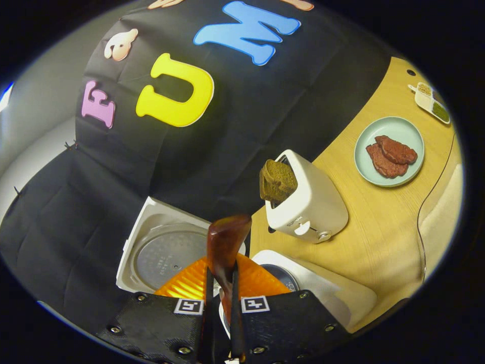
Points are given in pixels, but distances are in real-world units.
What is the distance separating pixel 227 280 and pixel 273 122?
0.554 meters

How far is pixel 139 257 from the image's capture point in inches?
8.10

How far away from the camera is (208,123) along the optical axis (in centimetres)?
56.1

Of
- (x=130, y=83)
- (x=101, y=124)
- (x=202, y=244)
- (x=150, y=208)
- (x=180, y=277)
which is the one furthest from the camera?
(x=101, y=124)

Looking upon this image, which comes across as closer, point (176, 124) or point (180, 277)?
point (180, 277)

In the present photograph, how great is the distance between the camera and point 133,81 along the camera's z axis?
44.7cm

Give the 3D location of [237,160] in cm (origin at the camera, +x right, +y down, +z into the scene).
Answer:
(-1.8, -9.9, 64.1)

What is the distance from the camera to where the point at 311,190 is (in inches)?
10.79

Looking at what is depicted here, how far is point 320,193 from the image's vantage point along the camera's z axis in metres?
0.287

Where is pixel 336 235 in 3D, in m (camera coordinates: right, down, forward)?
(0.236, 0.144, 0.335)

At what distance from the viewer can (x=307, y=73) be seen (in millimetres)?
394

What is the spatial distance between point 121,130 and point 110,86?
0.947ft

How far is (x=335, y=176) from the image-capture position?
0.442 m

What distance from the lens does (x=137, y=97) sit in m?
0.494

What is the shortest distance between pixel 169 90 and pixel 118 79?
1.028 feet

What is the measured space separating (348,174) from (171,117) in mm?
651

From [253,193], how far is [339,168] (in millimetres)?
398

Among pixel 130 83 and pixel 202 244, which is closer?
pixel 202 244

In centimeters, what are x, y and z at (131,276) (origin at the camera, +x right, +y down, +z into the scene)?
(-19.5, 19.9, 19.5)

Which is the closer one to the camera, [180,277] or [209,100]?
[180,277]

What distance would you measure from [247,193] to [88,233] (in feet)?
3.927

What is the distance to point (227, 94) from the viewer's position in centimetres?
48.5

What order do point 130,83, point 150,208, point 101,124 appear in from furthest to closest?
point 101,124 > point 130,83 > point 150,208
